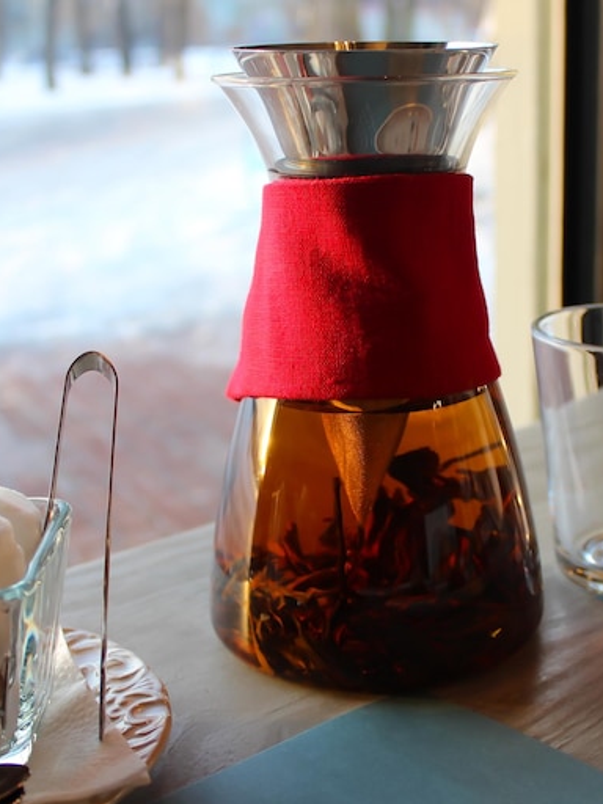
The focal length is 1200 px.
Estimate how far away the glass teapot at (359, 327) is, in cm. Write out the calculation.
Edges: (379, 40), (379, 690)
Physical size ~ 23.4 cm
Size in the image = 690 - 40 = 650 px
Depth = focal length * physical size / size in the image = 1200 * 23.4 / 650 = 43.2 cm
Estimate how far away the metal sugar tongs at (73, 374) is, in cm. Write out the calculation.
Edges: (112, 363), (98, 738)
Physical size ~ 11.8 cm
Size in the image = sqrt((112 - 98)**2 + (738 - 363)**2) = 375 px
Depth = focal length * physical size / size in the image = 1200 * 11.8 / 375 = 37.8 cm
